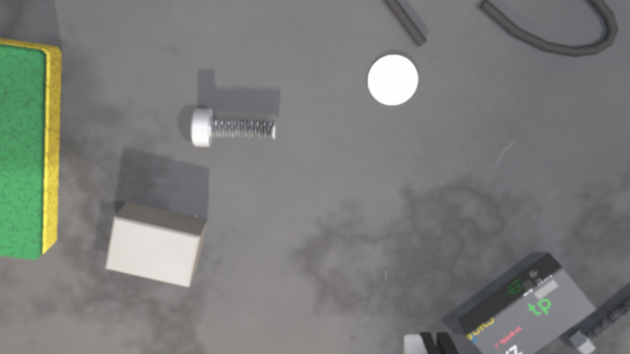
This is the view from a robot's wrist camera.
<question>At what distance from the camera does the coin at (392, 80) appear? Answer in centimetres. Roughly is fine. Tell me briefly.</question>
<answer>Measured from the camera, the coin at (392, 80) is 31 cm away.</answer>
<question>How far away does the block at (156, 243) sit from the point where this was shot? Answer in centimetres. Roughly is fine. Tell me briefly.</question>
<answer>The block at (156, 243) lies at roughly 31 cm from the camera.</answer>
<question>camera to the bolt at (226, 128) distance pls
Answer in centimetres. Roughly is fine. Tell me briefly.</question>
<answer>The camera sees the bolt at (226, 128) at a depth of 30 cm.</answer>
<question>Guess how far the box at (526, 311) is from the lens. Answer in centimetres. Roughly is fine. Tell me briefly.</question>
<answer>Along the camera's viewing axis, the box at (526, 311) is 32 cm out.</answer>
